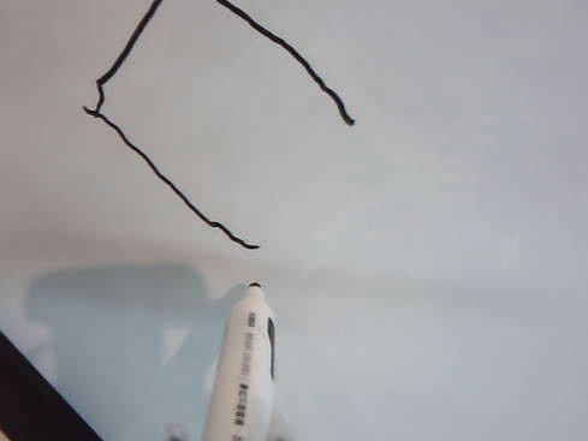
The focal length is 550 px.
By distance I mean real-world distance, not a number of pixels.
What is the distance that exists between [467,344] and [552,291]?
0.03 m

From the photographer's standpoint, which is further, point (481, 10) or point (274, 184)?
point (274, 184)

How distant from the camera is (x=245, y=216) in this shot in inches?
7.80

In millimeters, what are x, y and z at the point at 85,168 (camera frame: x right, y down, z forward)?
(-88, -22, 230)

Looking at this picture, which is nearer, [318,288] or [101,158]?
[318,288]

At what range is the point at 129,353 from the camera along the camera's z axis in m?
0.27

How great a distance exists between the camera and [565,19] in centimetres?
13.2

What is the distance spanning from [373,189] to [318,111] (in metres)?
0.03

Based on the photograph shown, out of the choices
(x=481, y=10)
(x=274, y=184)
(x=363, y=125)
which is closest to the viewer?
(x=481, y=10)

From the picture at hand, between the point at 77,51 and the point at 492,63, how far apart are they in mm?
148

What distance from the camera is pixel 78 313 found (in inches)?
10.76

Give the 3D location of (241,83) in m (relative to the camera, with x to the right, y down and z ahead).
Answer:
(-0.017, -0.044, 0.178)

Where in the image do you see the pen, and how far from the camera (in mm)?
[239, 407], 110 mm

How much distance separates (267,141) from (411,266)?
0.06m

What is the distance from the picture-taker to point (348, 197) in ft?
0.58

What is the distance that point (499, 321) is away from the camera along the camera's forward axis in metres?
0.17

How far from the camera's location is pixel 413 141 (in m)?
0.16

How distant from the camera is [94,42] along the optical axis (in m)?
0.20

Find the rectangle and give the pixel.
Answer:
(209, 109)
